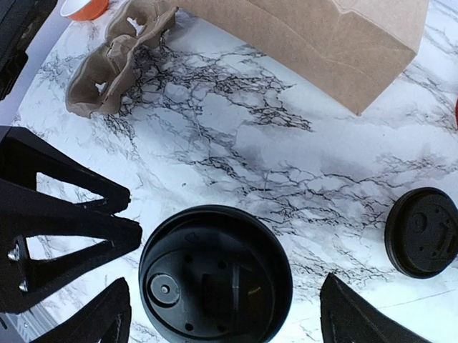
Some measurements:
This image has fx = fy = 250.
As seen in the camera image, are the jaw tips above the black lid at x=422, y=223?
no

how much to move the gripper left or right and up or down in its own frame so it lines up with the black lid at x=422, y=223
right: 18.1 cm, then down: 3.1 cm

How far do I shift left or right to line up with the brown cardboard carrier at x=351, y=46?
right: 9.5 cm

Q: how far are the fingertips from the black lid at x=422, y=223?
about 19.6 cm

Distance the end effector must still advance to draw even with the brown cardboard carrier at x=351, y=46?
about 11.5 cm

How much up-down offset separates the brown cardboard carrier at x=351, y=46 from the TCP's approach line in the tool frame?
up: 10.3 cm

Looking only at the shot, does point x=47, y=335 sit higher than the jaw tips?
no

